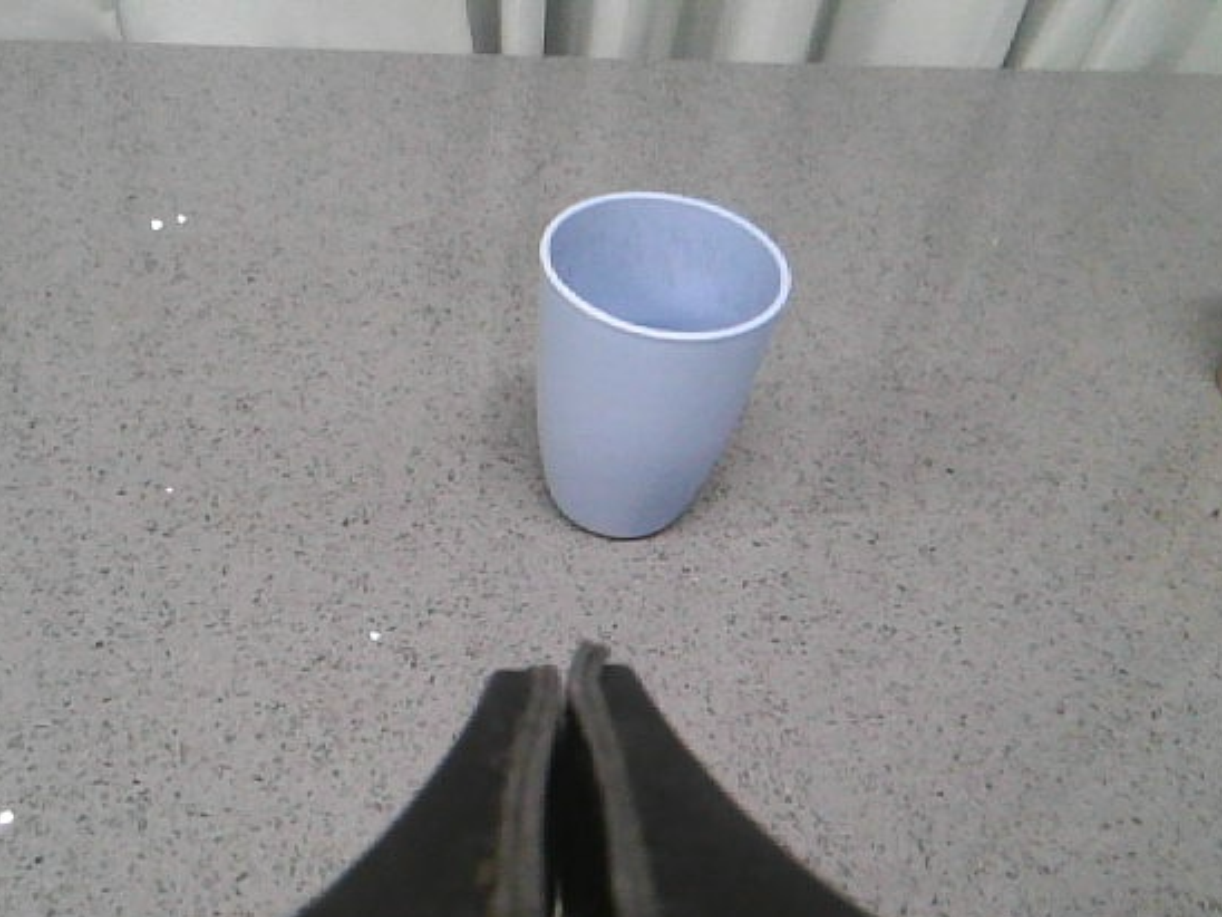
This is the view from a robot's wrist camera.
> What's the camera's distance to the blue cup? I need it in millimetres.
390
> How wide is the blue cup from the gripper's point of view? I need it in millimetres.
68
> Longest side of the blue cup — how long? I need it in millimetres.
116
